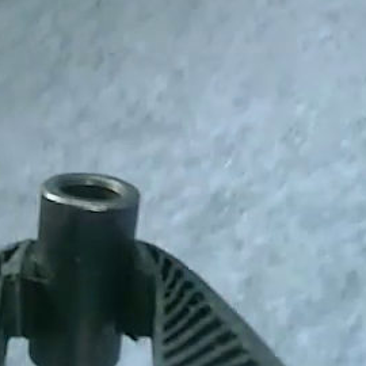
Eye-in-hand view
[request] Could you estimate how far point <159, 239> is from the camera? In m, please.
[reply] About 0.217 metres
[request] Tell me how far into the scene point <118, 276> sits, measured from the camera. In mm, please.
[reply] About 110 millimetres
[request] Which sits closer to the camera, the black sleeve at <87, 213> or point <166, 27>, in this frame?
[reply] The black sleeve at <87, 213>
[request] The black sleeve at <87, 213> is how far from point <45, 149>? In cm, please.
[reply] About 16.0 centimetres
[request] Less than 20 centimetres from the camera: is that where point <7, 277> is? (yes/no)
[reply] Yes
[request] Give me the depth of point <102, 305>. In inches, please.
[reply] About 4.3 inches
